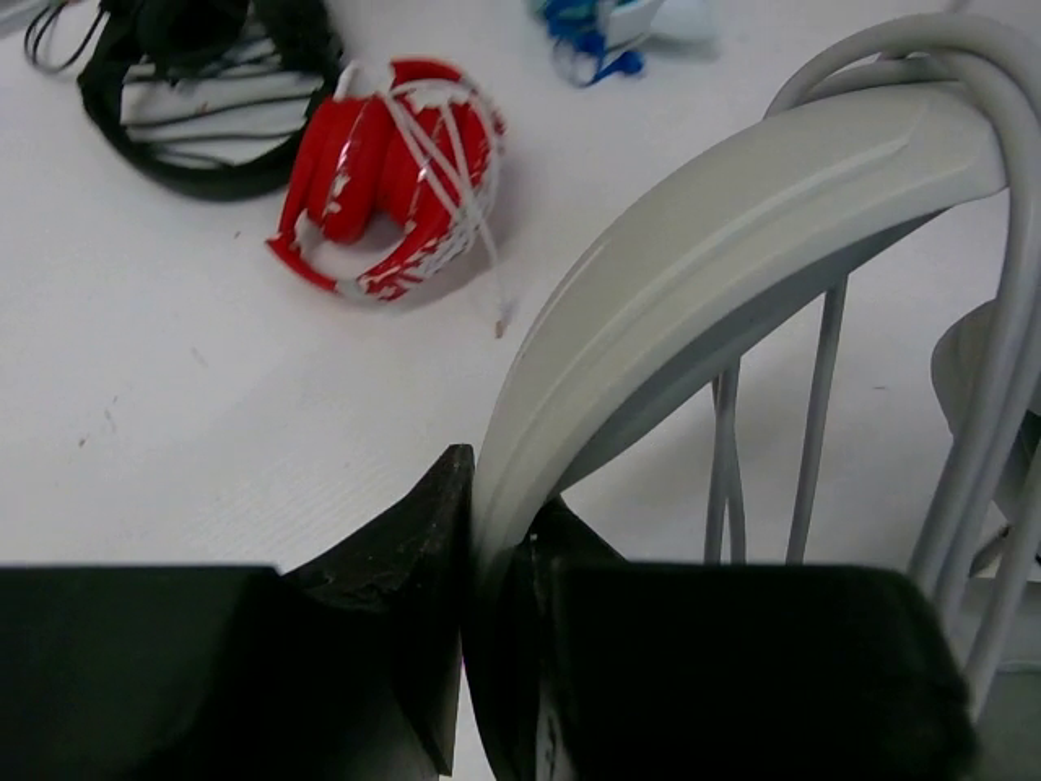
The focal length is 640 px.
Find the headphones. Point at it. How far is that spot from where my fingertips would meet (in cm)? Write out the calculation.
Where the fingertips would meet: at (494, 468), depth ≈ 14.9 cm
Headphones: at (410, 150), depth ≈ 36.1 cm
Forward = object depth − fingertip depth = 36.1 − 14.9 = 21.2 cm
Right of the fingertips ≈ -5.6 cm
Down from the fingertips ≈ -15.6 cm
Straight-line distance = √(forward² + right² + down²) = √(21.2² + (-5.6)² + (-15.6)²) = 26.9 cm
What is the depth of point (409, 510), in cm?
10.6
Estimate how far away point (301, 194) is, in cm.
37.7
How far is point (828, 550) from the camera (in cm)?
37.3
